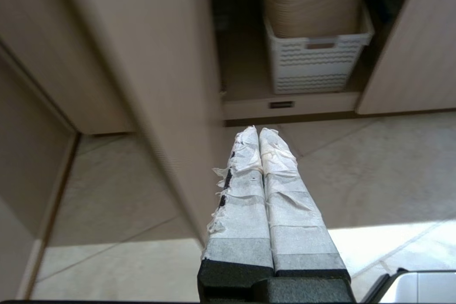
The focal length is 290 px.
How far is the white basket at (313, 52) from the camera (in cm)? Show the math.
Actual size ≈ 24.3 cm
Edges: (269, 58), (363, 46)
Apparent size = √((363 - 269)² + (58 - 46)²) = 95 px
Depth = focal length × actual size / apparent size = 290 × 24.3 / 95 = 74.2 cm
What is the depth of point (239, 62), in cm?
96.6
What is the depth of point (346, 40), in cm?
71.7
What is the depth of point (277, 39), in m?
0.711
